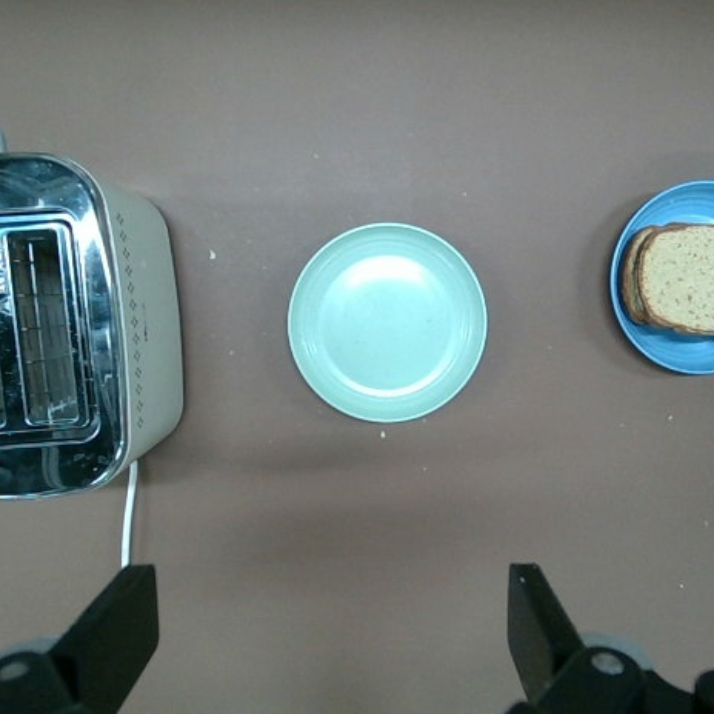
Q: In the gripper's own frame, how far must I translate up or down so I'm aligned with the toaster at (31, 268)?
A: Up: 0.100 m
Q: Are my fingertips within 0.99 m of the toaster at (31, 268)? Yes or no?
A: Yes
